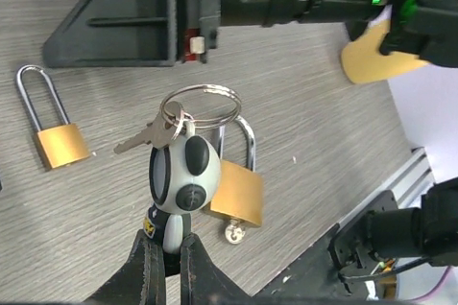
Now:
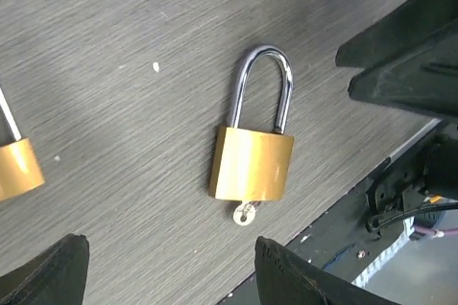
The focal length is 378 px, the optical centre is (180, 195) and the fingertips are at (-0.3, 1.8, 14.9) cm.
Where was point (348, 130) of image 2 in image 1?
[301, 191]
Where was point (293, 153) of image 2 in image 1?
[263, 196]
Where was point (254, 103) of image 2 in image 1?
[230, 152]
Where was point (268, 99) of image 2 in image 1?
[239, 152]
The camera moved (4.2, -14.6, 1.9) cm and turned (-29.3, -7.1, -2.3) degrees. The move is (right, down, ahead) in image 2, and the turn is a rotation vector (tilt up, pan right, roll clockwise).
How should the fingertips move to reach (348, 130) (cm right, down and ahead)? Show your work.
In image 1: (301, 191)
Lens distortion: small
Without the rotation = (301, 191) rotated by (29.3, 7.1, 2.3) degrees = (384, -22)
Disparity in y = -22 − 130 = -152 px
Pixels from centre = -22 − 195 = -217 px
Depth = (focal length × move down − pixels from centre × move ahead) ÷ disparity = (378 × (-14.6) − (-217) × 1.9) ÷ (-152) = (-5518.8 − (-412.3)) ÷ (-152) = -5106.5 ÷ (-152) = 33.6 cm
Right of the camera = (x − centre x) × depth ÷ focal length = (348 − 180) × 33.6 ÷ 378 = 14.9 cm
Down from the camera = (y − centre y) × depth ÷ focal length = (130 − 195) × 33.6 ÷ 378 = -5.8 cm
Offset = (right, down, depth) − fingertips = (14.9, -5.8, 33.6) − (-0.3, 1.8, 14.9) = (15.2, -7.6, 18.7) cm
Between the fingers? no
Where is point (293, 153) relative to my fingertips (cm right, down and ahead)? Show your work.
In image 1: (263, 196)
Lens distortion: small
Without the rotation = (263, 196) rotated by (29.3, 7.1, 2.3) degrees = (335, -15)
Disparity in y = -15 − 153 = -168 px
Pixels from centre = -15 − 195 = -210 px
Depth = (focal length × move down − pixels from centre × move ahead) ÷ disparity = (378 × (-14.6) − (-210) × 1.9) ÷ (-168) = (-5518.8 − (-399)) ÷ (-168) = -5119.8 ÷ (-168) = 30.5 cm
Right of the camera = (x − centre x) × depth ÷ focal length = (293 − 180) × 30.5 ÷ 378 = 9.1 cm
Down from the camera = (y − centre y) × depth ÷ focal length = (153 − 195) × 30.5 ÷ 378 = -3.4 cm
Offset = (right, down, depth) − fingertips = (9.1, -3.4, 30.5) − (-0.3, 1.8, 14.9) = (9.4, -5.2, 15.6) cm
Between the fingers? no
